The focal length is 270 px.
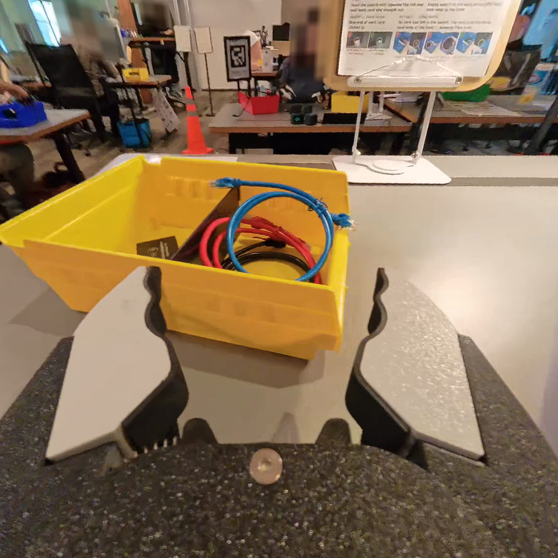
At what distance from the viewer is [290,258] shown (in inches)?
13.80

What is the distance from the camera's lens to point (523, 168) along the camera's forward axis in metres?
0.640

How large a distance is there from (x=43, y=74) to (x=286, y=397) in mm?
4596

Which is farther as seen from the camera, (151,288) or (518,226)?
(518,226)

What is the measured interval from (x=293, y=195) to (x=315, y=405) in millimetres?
219

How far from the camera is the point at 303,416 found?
0.695 feet

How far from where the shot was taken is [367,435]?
0.073m

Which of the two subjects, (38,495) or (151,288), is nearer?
(38,495)

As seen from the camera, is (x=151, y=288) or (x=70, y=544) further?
(x=151, y=288)

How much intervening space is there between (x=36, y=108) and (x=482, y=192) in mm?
2597

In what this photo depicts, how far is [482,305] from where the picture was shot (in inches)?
12.15

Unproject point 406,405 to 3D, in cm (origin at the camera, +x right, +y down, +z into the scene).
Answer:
(3.0, 3.0, 6.5)

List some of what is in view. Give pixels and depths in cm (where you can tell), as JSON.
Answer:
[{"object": "coiled blue ethernet cord", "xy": [280, 201]}, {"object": "black slab", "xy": [204, 229], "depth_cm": 28.0}, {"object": "white stand", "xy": [392, 166], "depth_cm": 61.1}, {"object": "yellow bin", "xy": [92, 239], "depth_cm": 30.3}, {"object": "orange cone", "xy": [195, 124], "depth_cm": 316.5}, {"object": "instruction sheet", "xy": [416, 20], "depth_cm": 50.6}]

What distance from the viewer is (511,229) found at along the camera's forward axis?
43.6 centimetres

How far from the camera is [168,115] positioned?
3.686 meters

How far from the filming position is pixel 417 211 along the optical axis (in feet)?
1.553

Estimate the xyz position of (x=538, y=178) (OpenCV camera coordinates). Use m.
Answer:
(0.546, -0.213, 0.599)

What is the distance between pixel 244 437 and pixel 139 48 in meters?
6.001
